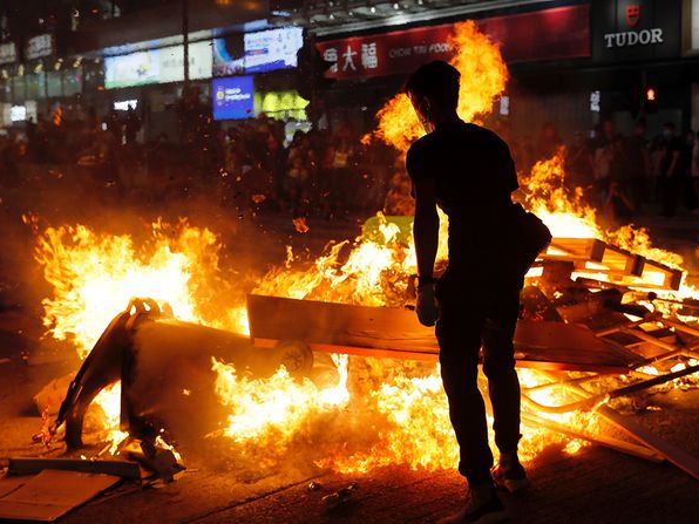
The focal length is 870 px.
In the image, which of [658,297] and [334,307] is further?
[658,297]

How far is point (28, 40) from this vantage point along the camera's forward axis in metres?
57.3

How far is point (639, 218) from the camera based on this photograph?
17097 mm

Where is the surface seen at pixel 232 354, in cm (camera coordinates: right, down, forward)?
(-69, 54, 510)

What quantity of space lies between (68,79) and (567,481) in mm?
53244

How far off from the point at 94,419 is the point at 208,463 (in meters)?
1.18

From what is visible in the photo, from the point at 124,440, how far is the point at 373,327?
5.18 feet

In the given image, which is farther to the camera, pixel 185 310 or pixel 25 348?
pixel 25 348

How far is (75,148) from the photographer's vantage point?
26.3m

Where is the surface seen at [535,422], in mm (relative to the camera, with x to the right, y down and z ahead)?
(1028, 889, 4770)

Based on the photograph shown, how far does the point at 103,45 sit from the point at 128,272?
140ft

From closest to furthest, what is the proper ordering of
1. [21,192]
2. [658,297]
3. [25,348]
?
1. [658,297]
2. [25,348]
3. [21,192]

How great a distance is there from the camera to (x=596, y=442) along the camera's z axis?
462 centimetres

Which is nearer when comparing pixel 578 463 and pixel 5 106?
pixel 578 463

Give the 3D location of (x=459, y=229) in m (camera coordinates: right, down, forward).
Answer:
(0.49, -0.15, 3.86)

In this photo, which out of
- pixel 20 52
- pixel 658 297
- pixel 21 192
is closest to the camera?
pixel 658 297

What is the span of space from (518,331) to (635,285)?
6.43 ft

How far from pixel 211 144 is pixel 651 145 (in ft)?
43.9

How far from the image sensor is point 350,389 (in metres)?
5.47

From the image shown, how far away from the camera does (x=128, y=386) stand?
498cm

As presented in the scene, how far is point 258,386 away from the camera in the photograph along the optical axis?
5.06 m

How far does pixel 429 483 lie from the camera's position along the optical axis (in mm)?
4224

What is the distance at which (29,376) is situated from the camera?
6791 millimetres
